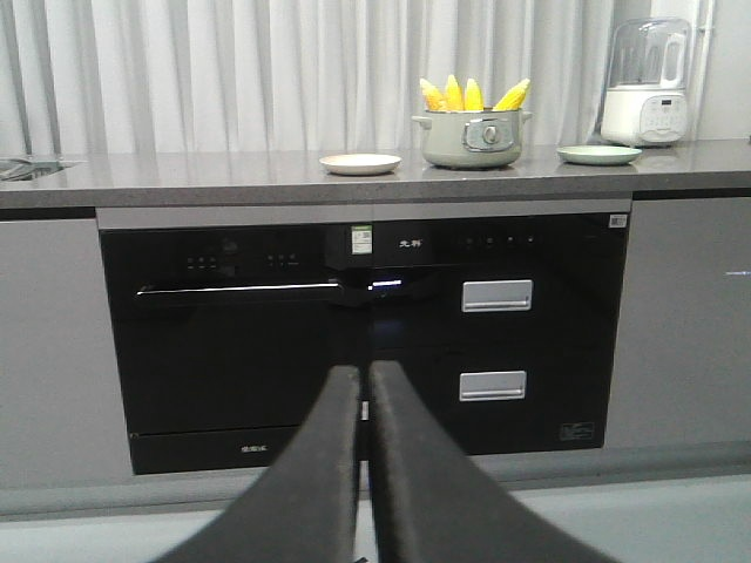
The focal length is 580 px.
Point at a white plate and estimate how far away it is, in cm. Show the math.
Pixel: (360, 164)
Edge pixels: (322, 164), (399, 164)
Size in the image = 399 - 322 = 77 px
True size ≈ 17.7 cm
Distance from the camera = focal length × true size / size in the image = 580 × 17.7 / 77 = 133.3 cm
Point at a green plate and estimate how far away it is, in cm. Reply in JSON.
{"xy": [599, 154], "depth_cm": 138.4}
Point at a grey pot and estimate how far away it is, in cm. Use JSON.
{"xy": [469, 143], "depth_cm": 131.6}
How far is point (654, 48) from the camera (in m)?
1.679
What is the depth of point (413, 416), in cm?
9.3
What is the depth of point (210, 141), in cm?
181.4
